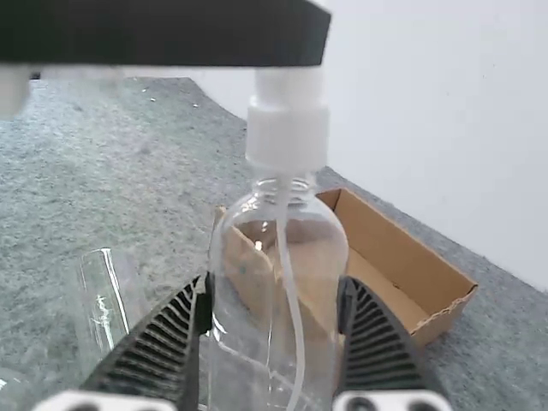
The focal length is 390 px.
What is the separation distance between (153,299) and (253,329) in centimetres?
18.3

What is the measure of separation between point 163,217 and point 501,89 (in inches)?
14.69

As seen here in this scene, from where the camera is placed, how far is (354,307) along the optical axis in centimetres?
11.5

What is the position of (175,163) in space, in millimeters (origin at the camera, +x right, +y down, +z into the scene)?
(-130, -53, 472)

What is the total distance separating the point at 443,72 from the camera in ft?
1.457

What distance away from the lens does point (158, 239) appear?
1.130 feet

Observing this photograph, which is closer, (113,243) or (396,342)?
(396,342)

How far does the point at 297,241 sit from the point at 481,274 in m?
0.380

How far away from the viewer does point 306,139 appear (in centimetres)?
10.4

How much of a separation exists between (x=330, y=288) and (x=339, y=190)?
0.304m

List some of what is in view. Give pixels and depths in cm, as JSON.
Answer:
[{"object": "open box", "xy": [403, 266], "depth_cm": 36.7}, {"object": "bottle", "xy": [100, 288], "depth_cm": 27.9}]

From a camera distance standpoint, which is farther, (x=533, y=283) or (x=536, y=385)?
(x=533, y=283)

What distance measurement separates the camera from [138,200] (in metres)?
0.388

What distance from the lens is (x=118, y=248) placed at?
0.322 meters

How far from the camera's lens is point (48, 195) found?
14.17 inches

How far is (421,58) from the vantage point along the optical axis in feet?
1.496

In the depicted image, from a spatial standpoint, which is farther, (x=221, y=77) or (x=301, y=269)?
(x=221, y=77)

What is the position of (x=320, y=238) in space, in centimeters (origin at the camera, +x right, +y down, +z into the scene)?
(1.2, 1.0, 12.1)
